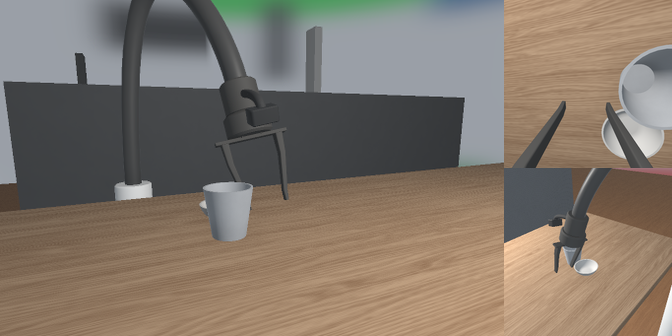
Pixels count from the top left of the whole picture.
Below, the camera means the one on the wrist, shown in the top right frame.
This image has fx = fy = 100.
* **Euclidean distance the cup at pixel (661,87) to the bowl at pixel (638,133):** 90 millimeters
* **depth margin the bowl at pixel (638,133) over the cup at pixel (661,87):** 38 millimeters
* **greater camera distance (the surface at (662,15), the surface at (584,136)):** the surface at (584,136)
